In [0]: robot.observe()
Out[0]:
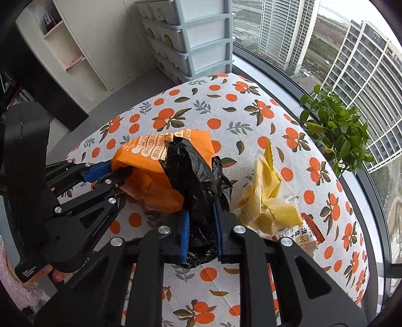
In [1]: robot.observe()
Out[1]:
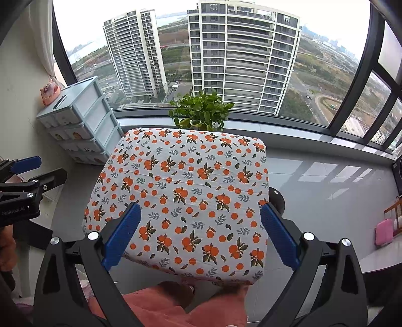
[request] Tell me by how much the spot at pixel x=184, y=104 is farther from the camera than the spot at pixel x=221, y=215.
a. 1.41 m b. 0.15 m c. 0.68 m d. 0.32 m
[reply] c
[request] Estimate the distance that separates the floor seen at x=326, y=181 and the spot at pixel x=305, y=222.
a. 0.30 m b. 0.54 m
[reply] b
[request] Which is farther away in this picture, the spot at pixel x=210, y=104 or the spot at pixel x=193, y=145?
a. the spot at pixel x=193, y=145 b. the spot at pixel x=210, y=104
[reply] b
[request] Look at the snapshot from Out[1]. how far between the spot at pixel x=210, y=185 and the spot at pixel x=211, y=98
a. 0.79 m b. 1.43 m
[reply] a
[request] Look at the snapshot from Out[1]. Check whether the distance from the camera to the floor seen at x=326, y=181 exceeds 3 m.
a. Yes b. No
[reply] b
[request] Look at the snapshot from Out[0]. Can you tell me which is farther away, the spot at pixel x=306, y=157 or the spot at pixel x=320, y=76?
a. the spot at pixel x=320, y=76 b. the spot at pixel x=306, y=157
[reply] a
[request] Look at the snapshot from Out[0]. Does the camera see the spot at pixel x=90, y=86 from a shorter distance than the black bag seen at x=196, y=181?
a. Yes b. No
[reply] b
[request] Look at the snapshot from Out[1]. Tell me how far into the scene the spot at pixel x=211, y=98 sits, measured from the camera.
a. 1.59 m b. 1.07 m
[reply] b
